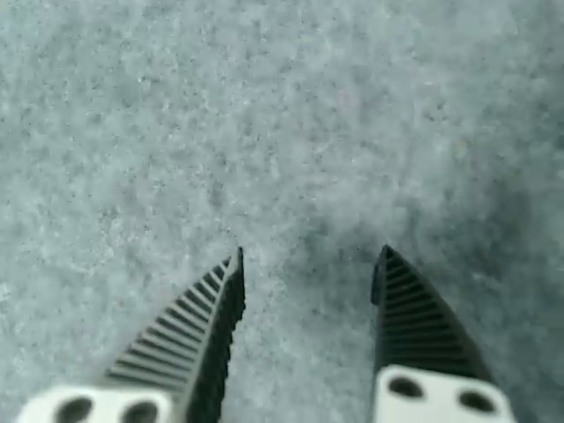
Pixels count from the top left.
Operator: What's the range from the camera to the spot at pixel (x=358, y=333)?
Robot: 14.1 centimetres.
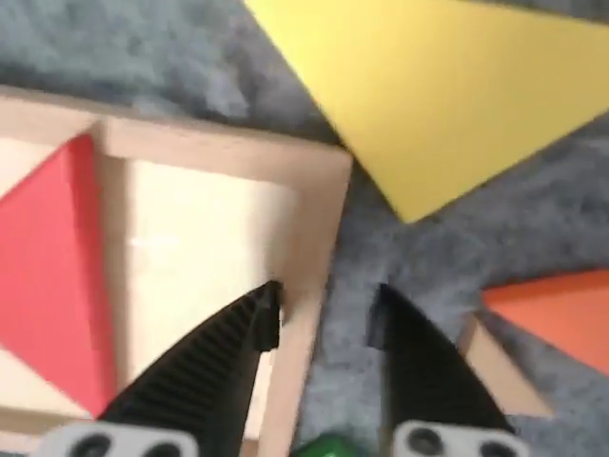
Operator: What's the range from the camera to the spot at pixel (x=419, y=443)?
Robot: 7.3 centimetres.
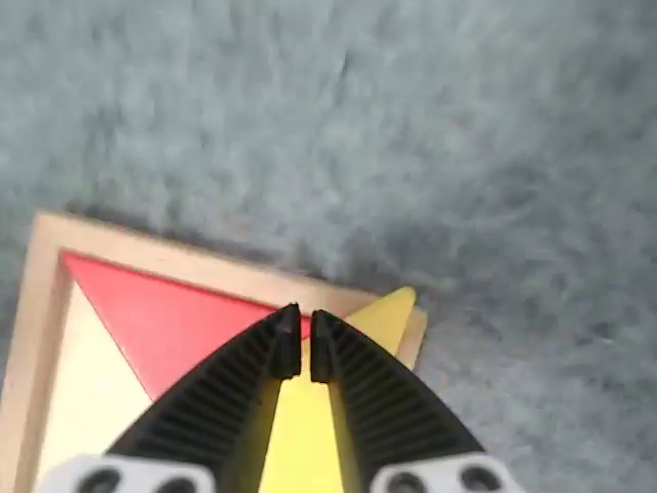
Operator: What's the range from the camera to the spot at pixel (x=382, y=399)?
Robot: 9.4 centimetres.
